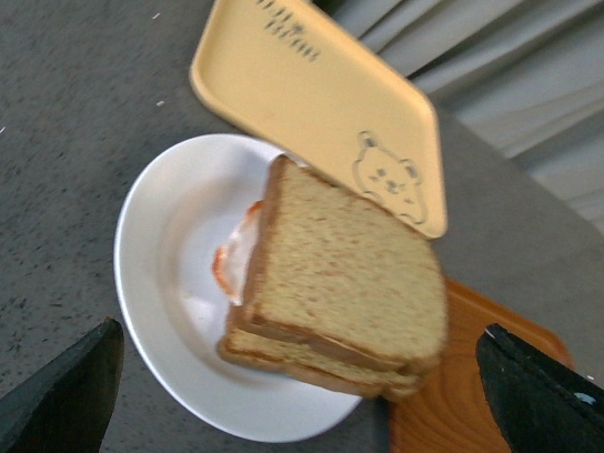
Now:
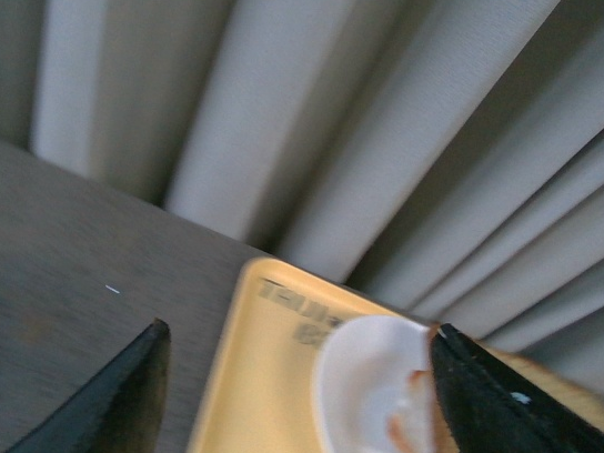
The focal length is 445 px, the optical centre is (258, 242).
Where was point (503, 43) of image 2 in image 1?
out of view
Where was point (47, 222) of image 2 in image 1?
out of view
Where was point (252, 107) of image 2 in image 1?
out of view
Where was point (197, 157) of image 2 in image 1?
out of view
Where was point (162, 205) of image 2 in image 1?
out of view
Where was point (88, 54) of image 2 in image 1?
out of view
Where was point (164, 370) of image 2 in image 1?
on the gripper
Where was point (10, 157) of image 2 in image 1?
out of view
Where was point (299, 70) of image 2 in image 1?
out of view
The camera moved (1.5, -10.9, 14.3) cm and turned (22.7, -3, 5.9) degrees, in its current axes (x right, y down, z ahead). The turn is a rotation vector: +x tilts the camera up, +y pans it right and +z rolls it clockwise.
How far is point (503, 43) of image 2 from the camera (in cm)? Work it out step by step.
In image 1: out of view, so can't triangulate
Depth ≈ 27.1 cm
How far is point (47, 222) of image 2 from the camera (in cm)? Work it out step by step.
In image 1: out of view, so can't triangulate
Depth ≈ 33.5 cm
